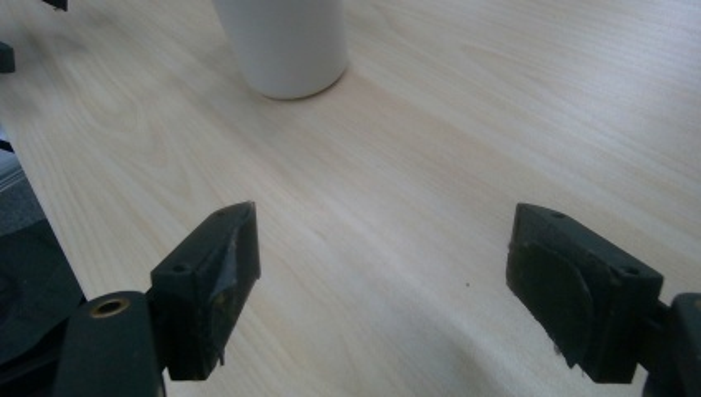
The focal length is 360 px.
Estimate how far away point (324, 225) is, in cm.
16.9
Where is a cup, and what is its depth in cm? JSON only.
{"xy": [285, 33], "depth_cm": 18.6}
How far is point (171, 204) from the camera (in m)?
0.19
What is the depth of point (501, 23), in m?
0.25
